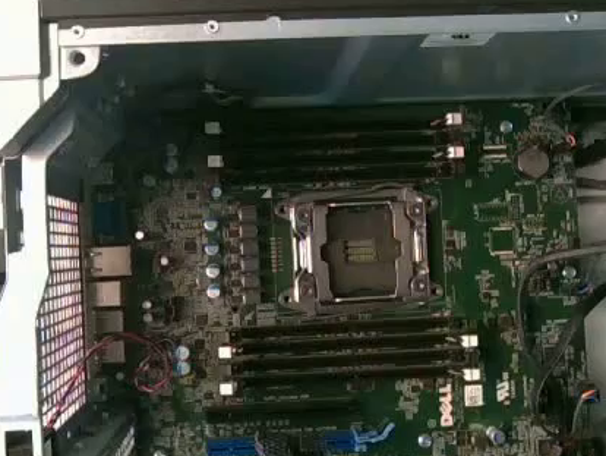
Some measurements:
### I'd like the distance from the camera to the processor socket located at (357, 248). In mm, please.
Roughly 363 mm.

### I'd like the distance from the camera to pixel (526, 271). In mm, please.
Roughly 362 mm.

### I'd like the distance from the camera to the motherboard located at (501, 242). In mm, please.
Roughly 374 mm.

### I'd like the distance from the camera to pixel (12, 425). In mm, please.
Roughly 200 mm.

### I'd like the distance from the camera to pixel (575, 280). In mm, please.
Roughly 376 mm.

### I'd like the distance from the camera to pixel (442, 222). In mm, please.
Roughly 371 mm.

